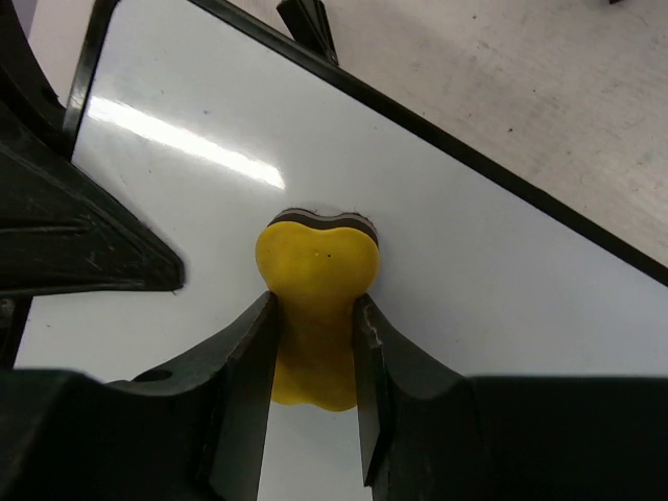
Order point x=383, y=293 and point x=315, y=413 by distance to the camera: which is closest? Use a full sentence.
From the camera's viewpoint, the closer of point x=383, y=293 and point x=315, y=413 is point x=383, y=293.
Next, the distance between point x=315, y=413 and point x=299, y=429. Use a full sentence.
The Euclidean distance from point x=315, y=413 to point x=299, y=429 measures 1.3 cm.
What's the distance to point x=348, y=179 from the camera position? Use a full sentence.
Point x=348, y=179 sits 13.6 cm from the camera.
Distance of point x=401, y=84 from the lens? Use a full sentence.
As far as I can tell, point x=401, y=84 is 23.4 cm from the camera.
I want to know how far point x=344, y=308 is from the camera. Use a full sentence.
Relative to the camera, point x=344, y=308 sits at a depth of 13.6 cm.
Between point x=444, y=276 and point x=299, y=429, how much farther out is the latter? Use a full sentence.
The range offset of point x=299, y=429 beyond point x=444, y=276 is 3.6 cm.
Using depth, how far is point x=348, y=179 from point x=344, y=308? Use a full sentence.
Measured point to point, point x=348, y=179 and point x=344, y=308 are 4.3 cm apart.
